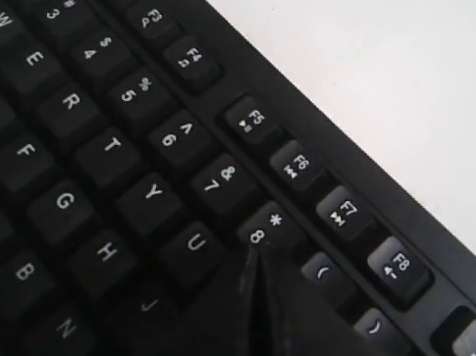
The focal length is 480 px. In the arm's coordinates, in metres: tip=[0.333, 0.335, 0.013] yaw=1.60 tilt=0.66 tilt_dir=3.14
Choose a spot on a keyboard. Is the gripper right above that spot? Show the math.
Keyboard: at (122, 142)
Going straight down, the gripper lands at: (256, 306)
Error right in the image: about -0.040 m
Error up in the image: about 0.045 m
Image right, in the arm's axes = (cos(yaw), sin(yaw)) = (cos(1.60), sin(1.60)) = (-0.029, 1.000)
Image up, in the arm's axes = (-sin(yaw), cos(yaw)) = (-1.000, -0.029)
Move = error right * image right + error up * image up = -0.040 * (-0.029, 1.000) + 0.045 * (-1.000, -0.029) = (-0.044, -0.041) m
Goal = tip + move = (0.333, 0.335) + (-0.044, -0.041) = (0.289, 0.294) m
Length of the move = sqrt((-0.044)^2 + (-0.041)^2) = 0.060 m
Lined up (within 0.02 m)? 0.060 >= 0.02, so no
